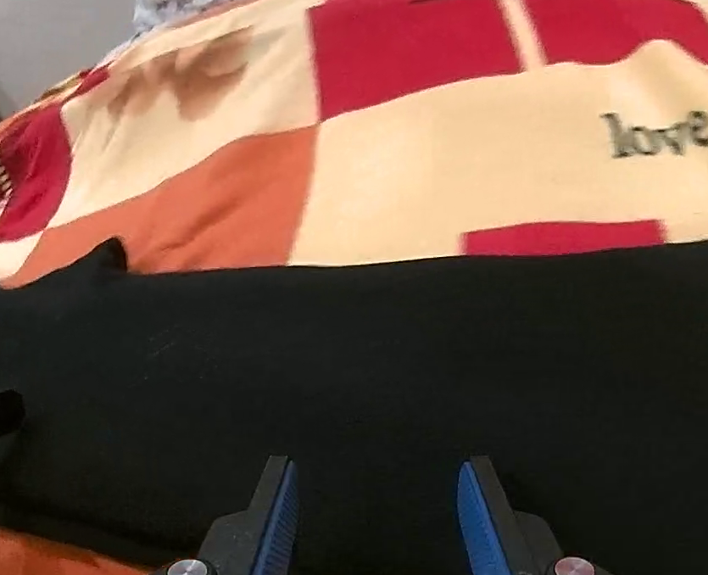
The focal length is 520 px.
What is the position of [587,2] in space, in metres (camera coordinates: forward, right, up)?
(0.262, 0.138, 0.177)

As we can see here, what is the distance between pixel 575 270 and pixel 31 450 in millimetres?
225

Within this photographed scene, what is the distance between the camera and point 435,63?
0.924 ft

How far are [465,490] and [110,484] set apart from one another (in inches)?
5.09

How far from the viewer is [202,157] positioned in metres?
0.33

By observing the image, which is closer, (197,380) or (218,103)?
(197,380)

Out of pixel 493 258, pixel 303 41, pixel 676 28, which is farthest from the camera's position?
pixel 303 41

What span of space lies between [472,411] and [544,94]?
179mm

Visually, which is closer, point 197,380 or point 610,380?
point 610,380

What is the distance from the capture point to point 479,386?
5.90 inches

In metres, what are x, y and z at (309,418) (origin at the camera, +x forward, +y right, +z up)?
(0.160, -0.014, -0.041)

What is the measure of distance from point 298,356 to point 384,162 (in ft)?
0.42

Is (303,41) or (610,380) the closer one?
(610,380)

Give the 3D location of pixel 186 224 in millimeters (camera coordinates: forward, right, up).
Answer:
(292, -97, 38)

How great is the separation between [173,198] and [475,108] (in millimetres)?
192

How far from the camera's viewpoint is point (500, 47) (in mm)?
269

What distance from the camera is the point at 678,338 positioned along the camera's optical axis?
13.1 cm

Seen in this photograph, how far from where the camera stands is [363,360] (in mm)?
170

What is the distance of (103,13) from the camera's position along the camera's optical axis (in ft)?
4.17

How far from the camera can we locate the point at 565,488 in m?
0.12

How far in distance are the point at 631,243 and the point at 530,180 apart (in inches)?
2.19

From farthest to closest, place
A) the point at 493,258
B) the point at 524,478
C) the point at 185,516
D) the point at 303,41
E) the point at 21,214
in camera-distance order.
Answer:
the point at 21,214 → the point at 303,41 → the point at 493,258 → the point at 185,516 → the point at 524,478

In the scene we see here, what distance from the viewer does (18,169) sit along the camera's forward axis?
0.46m
